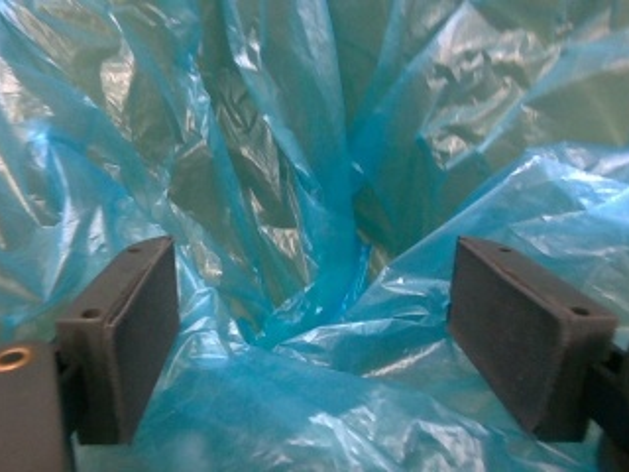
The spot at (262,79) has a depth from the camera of 18.5 centimeters.
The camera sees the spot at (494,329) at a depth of 8.8 centimeters.
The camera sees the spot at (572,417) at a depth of 7.3 centimeters.
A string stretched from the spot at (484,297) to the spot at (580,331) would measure 2.3 centimeters.
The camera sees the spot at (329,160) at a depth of 21.1 centimeters.
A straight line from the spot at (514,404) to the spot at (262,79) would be 15.5 centimeters long.
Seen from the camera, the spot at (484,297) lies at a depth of 9.0 centimeters.
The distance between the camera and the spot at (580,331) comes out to 6.9 centimeters.
